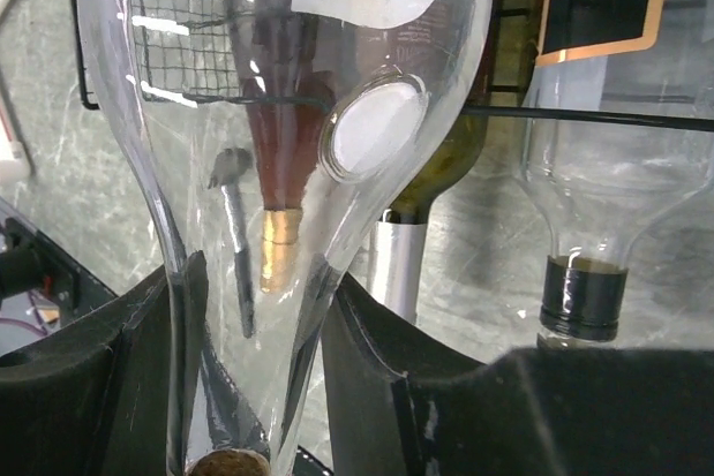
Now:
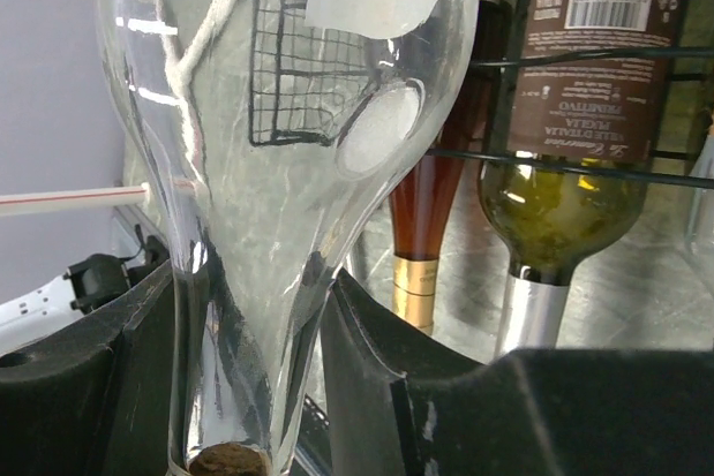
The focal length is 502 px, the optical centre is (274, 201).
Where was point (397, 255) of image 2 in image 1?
[265, 209]
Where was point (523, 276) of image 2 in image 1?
[385, 218]
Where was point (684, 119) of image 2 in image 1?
[514, 54]
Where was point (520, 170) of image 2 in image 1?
hidden
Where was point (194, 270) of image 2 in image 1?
moved
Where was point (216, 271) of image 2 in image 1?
moved
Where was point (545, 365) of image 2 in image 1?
on the gripper
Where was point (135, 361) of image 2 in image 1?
on the gripper
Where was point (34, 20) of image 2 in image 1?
out of view
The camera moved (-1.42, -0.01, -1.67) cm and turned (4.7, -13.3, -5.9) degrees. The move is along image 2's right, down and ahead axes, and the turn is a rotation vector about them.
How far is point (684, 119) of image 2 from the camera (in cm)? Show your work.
Match in image 1: (514, 54)
Lens distortion: small
Corrected for the turn = (514, 54) rotated by (-4.7, 13.3, 5.9) degrees = (686, 113)
Parallax in y = 113 - 119 = -6 px, too small to triangulate
Depth ≈ 22.9 cm
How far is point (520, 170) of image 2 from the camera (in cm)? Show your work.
Match in image 1: hidden, so can't triangulate
Depth ≈ 23.9 cm
